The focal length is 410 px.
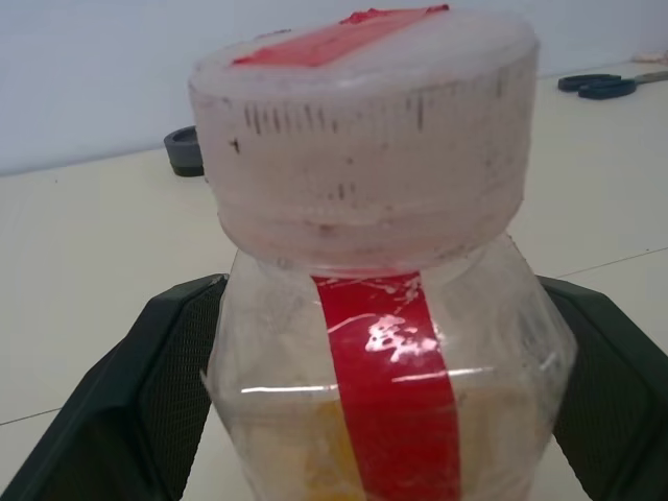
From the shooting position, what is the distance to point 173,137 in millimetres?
433

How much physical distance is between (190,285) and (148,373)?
0.079 ft

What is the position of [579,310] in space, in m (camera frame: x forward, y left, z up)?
(0.072, -0.044, -0.010)

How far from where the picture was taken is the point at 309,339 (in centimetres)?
6.5

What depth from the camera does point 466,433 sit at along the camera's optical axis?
0.06 m

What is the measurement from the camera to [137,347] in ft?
0.21

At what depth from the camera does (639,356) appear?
62 millimetres

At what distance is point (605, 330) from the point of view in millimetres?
67

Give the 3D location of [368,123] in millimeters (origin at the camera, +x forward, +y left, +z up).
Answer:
(61, -6, 19)

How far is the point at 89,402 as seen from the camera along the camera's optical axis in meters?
0.06

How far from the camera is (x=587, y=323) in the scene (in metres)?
0.07

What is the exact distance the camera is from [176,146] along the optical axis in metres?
0.41

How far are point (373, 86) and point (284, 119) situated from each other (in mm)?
14

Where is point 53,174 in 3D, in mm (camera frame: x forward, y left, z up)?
(455, 309, 87)
